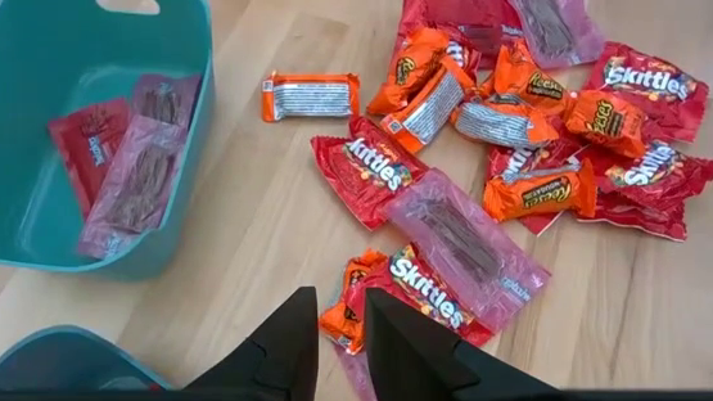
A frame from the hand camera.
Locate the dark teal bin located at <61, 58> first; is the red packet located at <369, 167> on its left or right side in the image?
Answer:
Right
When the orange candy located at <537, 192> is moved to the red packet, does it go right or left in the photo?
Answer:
Left
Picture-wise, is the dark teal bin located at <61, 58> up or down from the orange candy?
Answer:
Up
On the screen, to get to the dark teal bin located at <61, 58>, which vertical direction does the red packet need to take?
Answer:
Up
